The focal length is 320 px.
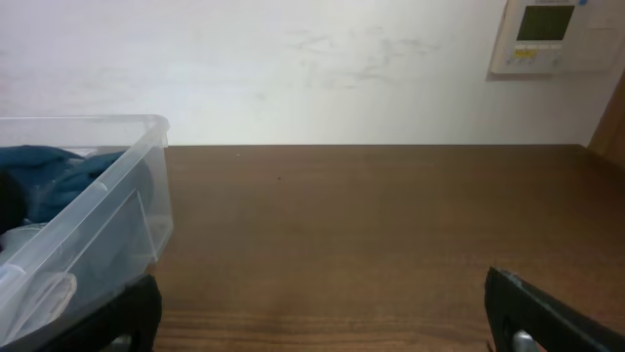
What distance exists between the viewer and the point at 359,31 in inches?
21.56

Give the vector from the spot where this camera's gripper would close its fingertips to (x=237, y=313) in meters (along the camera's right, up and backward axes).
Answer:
(-0.067, -0.094, -0.199)

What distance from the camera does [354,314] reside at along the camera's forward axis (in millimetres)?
293

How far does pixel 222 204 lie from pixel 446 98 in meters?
0.457

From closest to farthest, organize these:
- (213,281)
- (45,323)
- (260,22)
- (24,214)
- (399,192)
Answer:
(45,323) < (24,214) < (213,281) < (399,192) < (260,22)

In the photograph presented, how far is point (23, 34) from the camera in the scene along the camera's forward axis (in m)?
0.534

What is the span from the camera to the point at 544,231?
40.0cm

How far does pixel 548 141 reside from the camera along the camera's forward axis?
647 mm

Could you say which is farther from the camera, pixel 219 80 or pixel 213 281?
pixel 219 80

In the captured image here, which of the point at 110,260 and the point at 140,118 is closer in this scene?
the point at 110,260

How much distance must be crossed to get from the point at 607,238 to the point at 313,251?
36.5cm

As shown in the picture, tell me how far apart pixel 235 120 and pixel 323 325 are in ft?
1.440

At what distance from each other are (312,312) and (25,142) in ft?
1.222

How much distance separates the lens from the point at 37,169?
0.909 feet

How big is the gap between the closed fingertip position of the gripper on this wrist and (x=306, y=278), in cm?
24.9

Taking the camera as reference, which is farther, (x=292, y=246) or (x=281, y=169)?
(x=281, y=169)

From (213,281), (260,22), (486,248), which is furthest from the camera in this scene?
(260,22)

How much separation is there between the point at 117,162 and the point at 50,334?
0.228 metres

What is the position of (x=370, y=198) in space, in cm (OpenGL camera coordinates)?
(8.9, -3.5, -46.4)

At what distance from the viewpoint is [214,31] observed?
54.2 cm

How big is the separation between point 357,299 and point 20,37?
68.4 cm

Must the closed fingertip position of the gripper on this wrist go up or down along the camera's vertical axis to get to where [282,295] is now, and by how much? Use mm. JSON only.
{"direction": "down", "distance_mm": 84}

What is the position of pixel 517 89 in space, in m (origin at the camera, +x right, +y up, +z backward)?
(0.394, 0.162, -0.597)

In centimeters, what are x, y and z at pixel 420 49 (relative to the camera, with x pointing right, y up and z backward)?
(19.7, 22.4, -56.2)

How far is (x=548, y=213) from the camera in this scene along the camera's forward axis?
0.434 meters

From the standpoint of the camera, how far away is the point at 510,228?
40.6 centimetres

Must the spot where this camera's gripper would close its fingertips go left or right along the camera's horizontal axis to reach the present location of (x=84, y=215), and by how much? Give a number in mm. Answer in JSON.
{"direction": "left", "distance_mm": 148}
